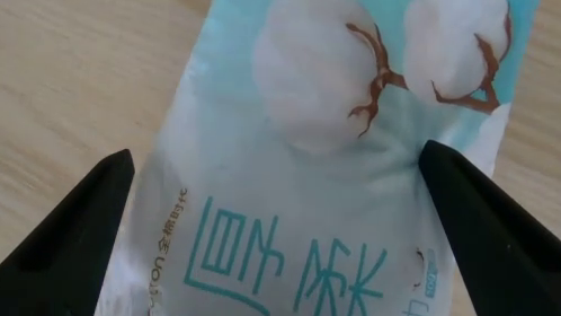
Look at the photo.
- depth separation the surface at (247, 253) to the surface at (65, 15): 64 mm
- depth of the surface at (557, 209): 153 mm
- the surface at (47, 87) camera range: 156 mm
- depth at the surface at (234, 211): 100 mm
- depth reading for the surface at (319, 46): 112 mm
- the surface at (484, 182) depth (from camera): 99 mm
